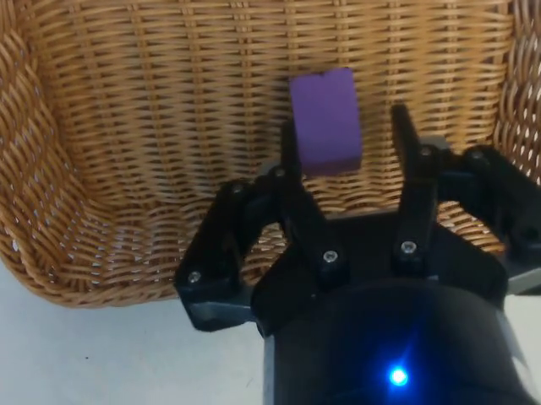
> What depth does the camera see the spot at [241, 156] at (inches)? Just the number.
11.5
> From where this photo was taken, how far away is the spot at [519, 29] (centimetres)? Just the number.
25.6
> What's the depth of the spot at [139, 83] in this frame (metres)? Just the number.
0.263
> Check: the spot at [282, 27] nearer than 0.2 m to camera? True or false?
false
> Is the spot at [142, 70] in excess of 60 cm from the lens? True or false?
false
